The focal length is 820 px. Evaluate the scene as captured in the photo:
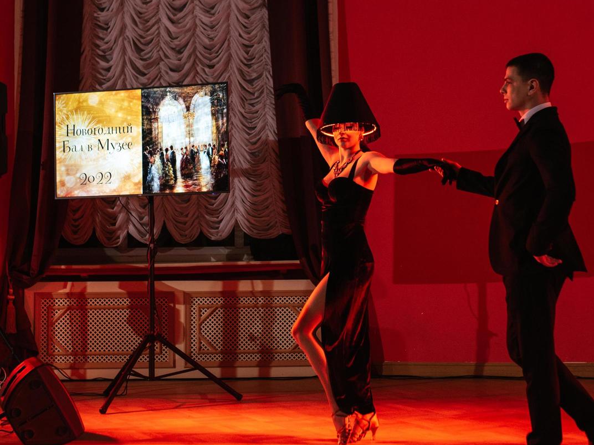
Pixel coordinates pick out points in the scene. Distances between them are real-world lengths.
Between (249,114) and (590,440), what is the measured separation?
394 cm

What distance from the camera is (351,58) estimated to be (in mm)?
6132

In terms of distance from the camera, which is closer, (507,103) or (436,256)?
(507,103)

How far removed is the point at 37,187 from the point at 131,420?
2559mm

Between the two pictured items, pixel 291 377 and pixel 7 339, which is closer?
pixel 7 339

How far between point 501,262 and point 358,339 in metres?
0.91

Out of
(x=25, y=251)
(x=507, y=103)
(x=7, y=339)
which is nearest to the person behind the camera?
(x=507, y=103)

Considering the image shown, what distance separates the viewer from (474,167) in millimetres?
5868

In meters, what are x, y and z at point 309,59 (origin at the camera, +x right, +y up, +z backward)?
(0.09, 1.20, -6.04)

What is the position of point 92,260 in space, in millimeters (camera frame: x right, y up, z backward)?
(-1566, -291, -6248)

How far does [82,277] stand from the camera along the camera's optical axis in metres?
6.16

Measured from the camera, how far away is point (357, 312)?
3511 mm

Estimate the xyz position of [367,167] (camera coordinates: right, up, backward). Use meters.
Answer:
(0.30, 0.24, -3.49)

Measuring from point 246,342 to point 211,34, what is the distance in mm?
2323

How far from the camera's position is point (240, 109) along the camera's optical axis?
6.16 meters

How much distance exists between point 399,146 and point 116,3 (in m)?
2.41

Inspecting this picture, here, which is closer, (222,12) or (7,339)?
(7,339)

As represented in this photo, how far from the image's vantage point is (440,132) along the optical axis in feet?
19.5

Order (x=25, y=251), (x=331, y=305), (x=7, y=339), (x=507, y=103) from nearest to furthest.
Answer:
(x=507, y=103)
(x=331, y=305)
(x=7, y=339)
(x=25, y=251)

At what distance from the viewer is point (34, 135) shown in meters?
6.09

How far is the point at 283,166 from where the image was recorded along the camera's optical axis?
19.2 feet

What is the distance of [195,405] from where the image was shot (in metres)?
4.63

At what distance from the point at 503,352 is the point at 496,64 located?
2.06 metres
